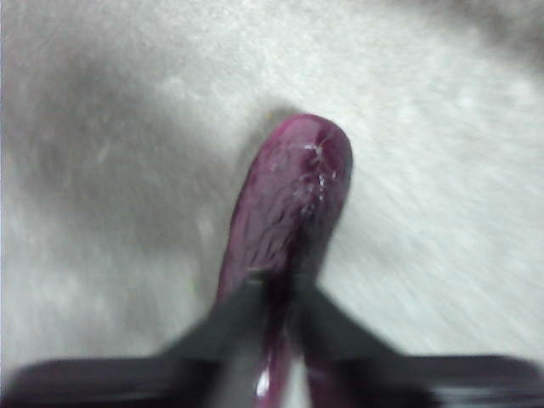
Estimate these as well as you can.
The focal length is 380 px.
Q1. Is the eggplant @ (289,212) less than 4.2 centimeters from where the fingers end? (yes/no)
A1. yes

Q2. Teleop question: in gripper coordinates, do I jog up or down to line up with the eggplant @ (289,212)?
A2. up

